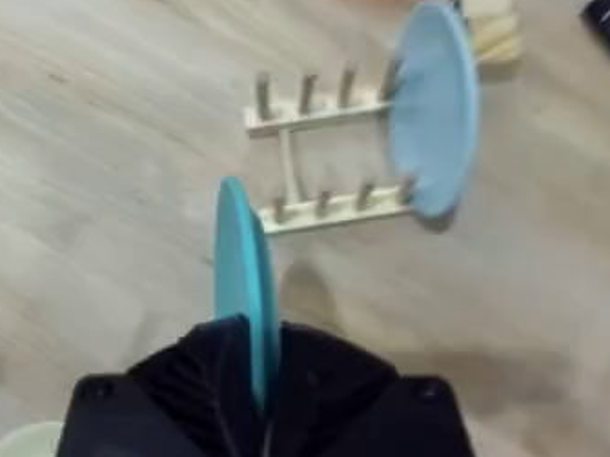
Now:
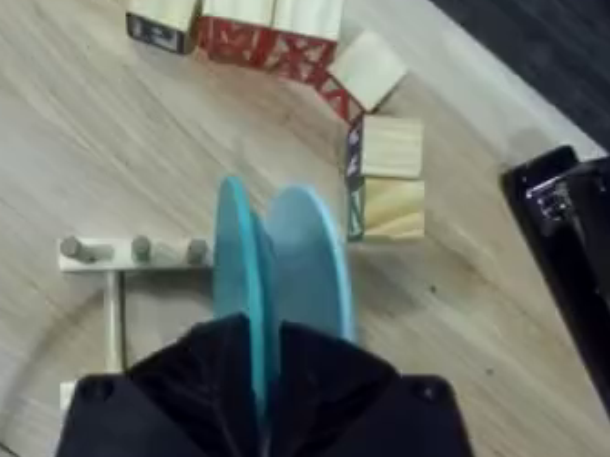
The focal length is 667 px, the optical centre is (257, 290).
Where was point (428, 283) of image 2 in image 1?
[531, 103]
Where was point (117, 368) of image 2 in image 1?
[298, 196]
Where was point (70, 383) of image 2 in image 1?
[266, 210]
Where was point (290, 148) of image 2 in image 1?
[403, 22]
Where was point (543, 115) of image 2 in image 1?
out of view
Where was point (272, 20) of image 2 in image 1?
out of view
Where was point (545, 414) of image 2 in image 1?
out of view
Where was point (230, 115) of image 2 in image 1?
[353, 7]
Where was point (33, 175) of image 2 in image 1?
[218, 73]
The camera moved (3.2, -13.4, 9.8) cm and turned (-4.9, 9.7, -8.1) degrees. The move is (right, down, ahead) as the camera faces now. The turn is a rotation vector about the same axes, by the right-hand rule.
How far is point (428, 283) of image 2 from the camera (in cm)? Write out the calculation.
Match in image 1: (531, 103)
Lens distortion: small
Corrected for the turn = (531, 103) rotated by (4.9, -9.7, 8.1) degrees = (438, 84)
Shift in y = 84 - 283 = -199 px
Pixels from centre = 84 - 290 = -206 px
Depth = (focal length × move down - pixels from centre × move ahead) / shift = (667 × (-13.4) - (-206) × 9.8) / (-199) = (-8937.8 - (-2018.8)) / (-199) = -6919 / (-199) = 34.8 cm
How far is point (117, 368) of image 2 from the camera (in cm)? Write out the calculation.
Match in image 1: (298, 196)
Lens distortion: small
Corrected for the turn = (298, 196) rotated by (4.9, -9.7, 8.1) degrees = (202, 136)
Shift in y = 136 - 368 = -232 px
Pixels from centre = 136 - 290 = -154 px
Depth = (focal length × move down - pixels from centre × move ahead) / shift = (667 × (-13.4) - (-154) × 9.8) / (-232) = (-8937.8 - (-1509.2)) / (-232) = -7428.6 / (-232) = 32.0 cm
